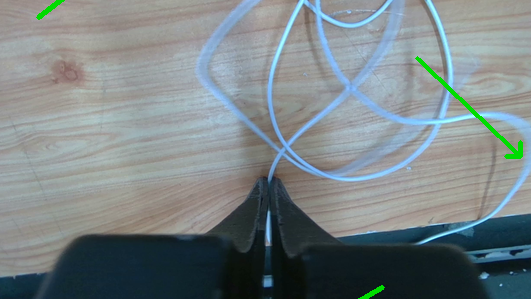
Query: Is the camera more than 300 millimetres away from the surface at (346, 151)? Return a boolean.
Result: False
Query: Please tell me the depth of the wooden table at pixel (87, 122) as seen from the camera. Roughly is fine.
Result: Approx. 146 millimetres
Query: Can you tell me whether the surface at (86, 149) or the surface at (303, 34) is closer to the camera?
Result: The surface at (303, 34)
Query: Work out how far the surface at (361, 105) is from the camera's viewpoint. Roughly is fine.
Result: Approx. 136 millimetres
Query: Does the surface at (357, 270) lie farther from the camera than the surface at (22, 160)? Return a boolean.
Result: False
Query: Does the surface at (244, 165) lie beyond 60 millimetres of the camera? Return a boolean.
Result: True
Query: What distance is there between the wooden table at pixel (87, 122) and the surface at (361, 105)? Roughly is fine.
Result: Approx. 139 millimetres
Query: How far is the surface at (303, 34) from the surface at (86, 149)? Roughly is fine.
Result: Approx. 127 millimetres
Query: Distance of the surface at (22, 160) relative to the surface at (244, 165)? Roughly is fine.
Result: Approx. 124 millimetres
